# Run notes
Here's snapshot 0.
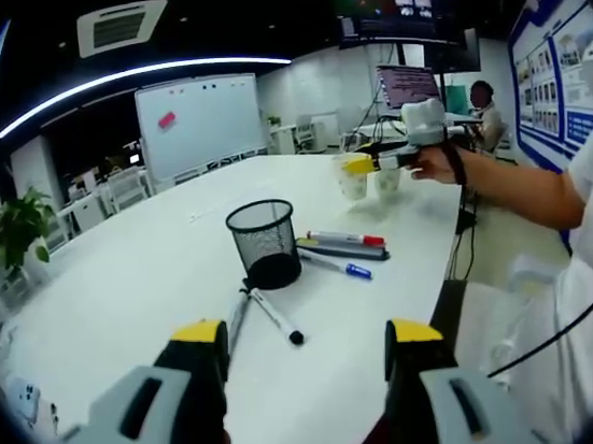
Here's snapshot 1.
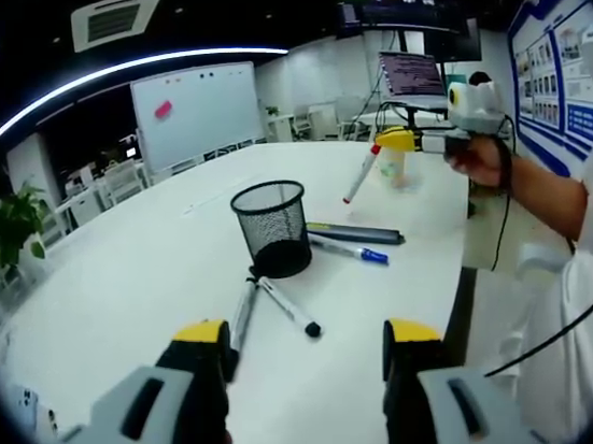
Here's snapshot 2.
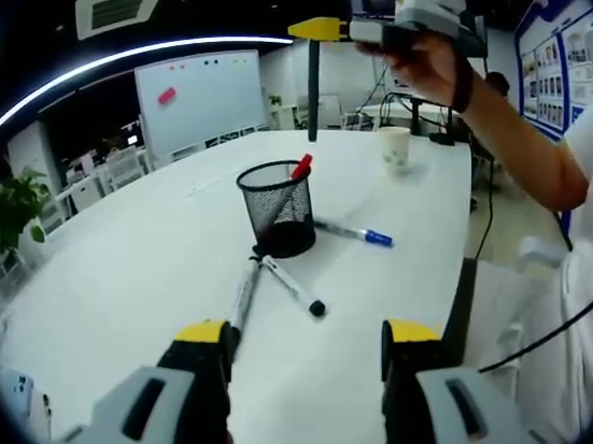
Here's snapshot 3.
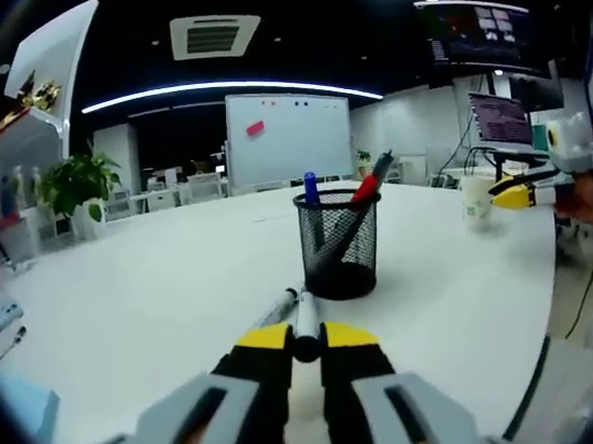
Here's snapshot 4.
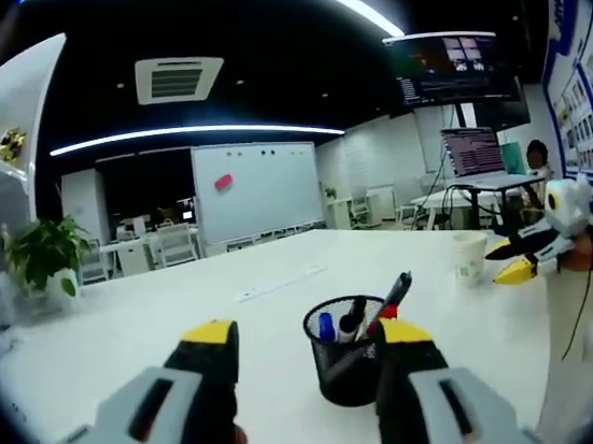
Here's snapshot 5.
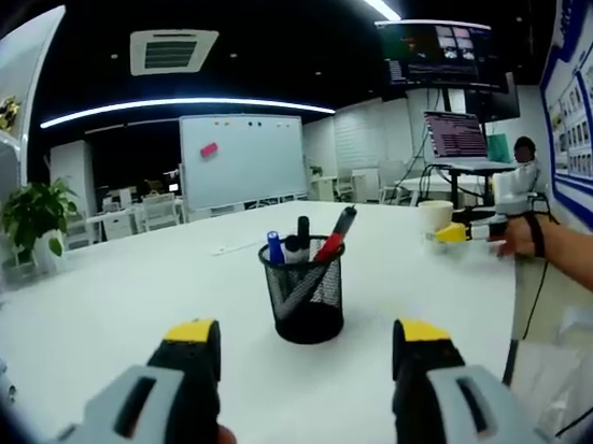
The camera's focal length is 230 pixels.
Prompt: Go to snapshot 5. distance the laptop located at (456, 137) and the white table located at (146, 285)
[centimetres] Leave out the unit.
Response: 119.1

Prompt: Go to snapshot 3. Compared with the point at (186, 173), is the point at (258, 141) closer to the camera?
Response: yes

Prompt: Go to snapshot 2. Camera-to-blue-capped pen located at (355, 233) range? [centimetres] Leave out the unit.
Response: 28.7

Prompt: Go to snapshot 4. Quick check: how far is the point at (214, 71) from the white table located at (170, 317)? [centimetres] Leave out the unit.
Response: 251.1

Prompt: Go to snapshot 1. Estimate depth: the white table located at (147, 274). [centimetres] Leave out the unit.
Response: 32.3

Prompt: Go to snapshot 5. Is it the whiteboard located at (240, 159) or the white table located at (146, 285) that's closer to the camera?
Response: white table

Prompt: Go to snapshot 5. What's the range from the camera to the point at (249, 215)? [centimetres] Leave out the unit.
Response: 106.4

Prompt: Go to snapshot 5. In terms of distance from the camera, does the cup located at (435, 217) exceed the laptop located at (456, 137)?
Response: no

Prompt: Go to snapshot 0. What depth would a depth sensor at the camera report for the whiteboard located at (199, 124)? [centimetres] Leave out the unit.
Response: 126.6

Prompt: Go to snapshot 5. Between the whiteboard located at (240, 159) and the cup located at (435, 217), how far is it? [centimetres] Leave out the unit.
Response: 127.2

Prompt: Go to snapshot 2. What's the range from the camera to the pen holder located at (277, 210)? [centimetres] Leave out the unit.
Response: 24.4

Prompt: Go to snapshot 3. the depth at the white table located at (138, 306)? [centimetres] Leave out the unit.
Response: 20.8

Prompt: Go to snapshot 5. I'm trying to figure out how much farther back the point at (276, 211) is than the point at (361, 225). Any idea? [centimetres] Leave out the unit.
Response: 44.6

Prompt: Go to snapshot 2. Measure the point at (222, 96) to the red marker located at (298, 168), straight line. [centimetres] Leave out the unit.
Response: 136.4

